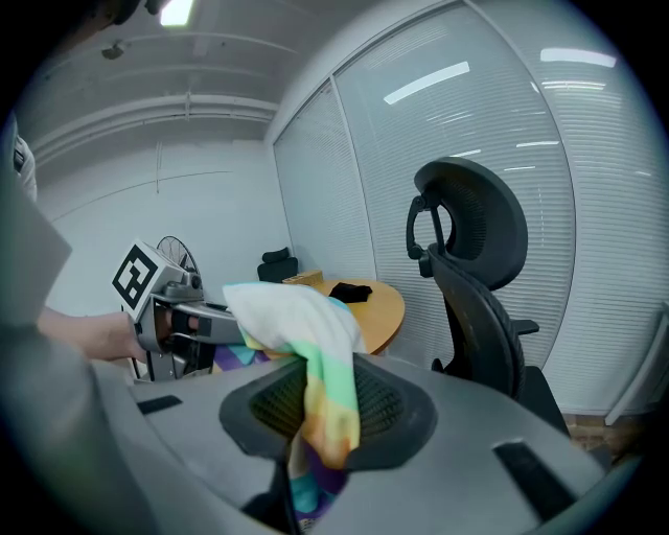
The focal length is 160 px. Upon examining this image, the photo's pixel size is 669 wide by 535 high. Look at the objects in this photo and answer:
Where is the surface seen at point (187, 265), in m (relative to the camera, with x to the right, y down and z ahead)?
(-1.216, -0.031, 1.023)

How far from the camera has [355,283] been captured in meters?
1.036

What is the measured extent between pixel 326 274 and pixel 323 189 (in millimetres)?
734

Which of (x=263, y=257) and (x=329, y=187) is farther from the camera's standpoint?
(x=263, y=257)

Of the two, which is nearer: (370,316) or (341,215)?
(370,316)

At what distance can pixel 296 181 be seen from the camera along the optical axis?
1.420m

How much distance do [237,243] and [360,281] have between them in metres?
1.370

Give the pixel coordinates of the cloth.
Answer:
[313,359]

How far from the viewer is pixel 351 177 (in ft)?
3.159

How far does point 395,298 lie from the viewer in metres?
0.703

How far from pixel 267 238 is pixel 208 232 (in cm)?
64.4

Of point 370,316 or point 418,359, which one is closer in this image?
point 370,316

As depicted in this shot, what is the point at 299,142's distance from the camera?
1.234m

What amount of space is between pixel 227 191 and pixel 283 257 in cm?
99.4

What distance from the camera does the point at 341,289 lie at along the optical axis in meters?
0.803

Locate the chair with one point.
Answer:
[476, 273]

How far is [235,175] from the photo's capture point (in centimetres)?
147.4

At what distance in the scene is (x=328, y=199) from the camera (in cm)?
117.3

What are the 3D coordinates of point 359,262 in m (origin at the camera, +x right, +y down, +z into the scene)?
(0.172, -0.050, 1.124)
